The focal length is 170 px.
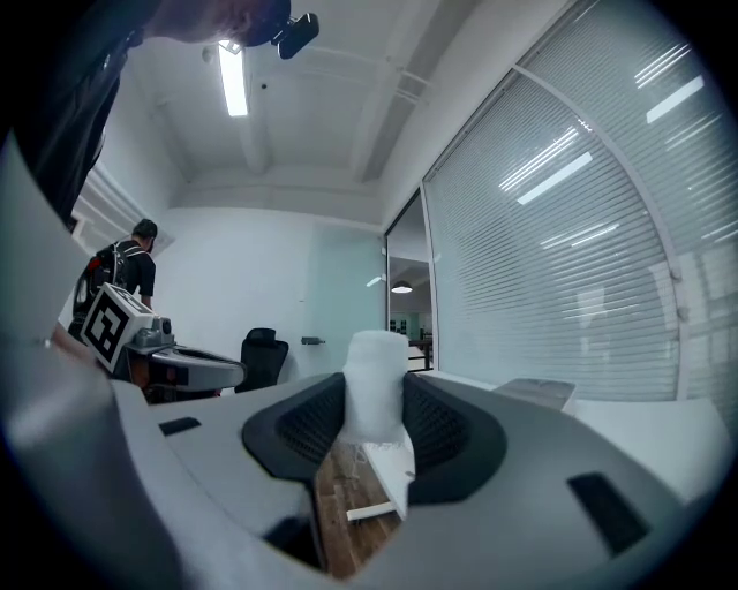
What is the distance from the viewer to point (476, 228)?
779mm

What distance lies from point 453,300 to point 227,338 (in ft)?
6.460

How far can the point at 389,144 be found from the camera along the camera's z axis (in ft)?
6.127

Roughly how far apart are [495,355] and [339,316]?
1392mm

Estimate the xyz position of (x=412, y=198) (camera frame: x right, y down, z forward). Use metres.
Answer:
(0.364, -0.827, 1.462)

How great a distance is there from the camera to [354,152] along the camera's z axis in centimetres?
195.2

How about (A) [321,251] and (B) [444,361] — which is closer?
(B) [444,361]

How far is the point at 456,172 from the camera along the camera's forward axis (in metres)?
0.907

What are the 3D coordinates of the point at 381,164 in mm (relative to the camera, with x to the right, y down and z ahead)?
(123, -1774, 2152)

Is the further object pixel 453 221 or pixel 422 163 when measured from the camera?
pixel 422 163

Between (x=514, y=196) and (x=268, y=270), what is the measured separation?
6.562ft

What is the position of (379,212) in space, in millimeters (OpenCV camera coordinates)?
(104, -1055, 2272)

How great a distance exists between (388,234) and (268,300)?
1504 millimetres

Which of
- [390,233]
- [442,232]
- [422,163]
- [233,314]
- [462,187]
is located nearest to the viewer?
[462,187]

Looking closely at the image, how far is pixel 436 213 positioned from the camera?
3.680ft

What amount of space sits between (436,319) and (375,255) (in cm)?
119.8

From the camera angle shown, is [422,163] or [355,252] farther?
[355,252]

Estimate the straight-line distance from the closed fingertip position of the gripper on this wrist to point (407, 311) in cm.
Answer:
203.3

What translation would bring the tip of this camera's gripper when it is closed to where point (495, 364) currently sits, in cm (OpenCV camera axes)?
(53.1, 27.0, 51.0)

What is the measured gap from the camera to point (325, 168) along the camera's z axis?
2183 mm

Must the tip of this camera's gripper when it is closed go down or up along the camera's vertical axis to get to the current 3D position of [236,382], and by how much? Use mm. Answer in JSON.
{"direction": "down", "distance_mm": 54}

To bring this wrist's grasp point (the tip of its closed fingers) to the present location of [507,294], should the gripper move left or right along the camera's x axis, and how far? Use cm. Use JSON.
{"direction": "right", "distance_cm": 56.0}

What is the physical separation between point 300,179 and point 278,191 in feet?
1.181

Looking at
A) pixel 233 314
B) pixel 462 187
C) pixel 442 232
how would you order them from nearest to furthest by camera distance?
pixel 462 187, pixel 442 232, pixel 233 314

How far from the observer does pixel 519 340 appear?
1.740 ft

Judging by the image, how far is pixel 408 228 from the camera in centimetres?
191.5

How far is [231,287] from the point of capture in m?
1.487
